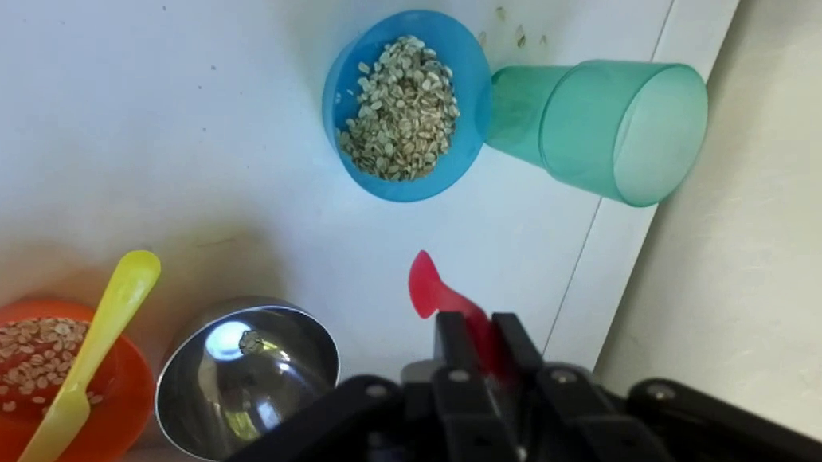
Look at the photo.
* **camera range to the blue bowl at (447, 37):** 39.2 centimetres
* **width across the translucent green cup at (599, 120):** 8.0 centimetres
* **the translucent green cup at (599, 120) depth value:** 34.3 centimetres
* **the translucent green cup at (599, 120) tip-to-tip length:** 13.7 centimetres
